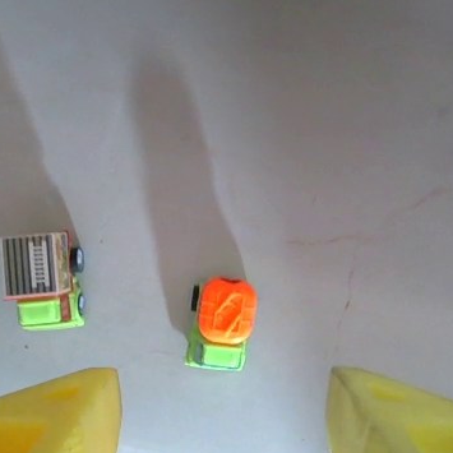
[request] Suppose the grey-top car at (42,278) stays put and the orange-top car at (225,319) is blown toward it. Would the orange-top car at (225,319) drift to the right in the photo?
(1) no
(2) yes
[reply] 1
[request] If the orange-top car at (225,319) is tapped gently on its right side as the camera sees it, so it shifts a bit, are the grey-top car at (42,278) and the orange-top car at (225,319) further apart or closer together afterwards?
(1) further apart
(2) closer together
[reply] 2
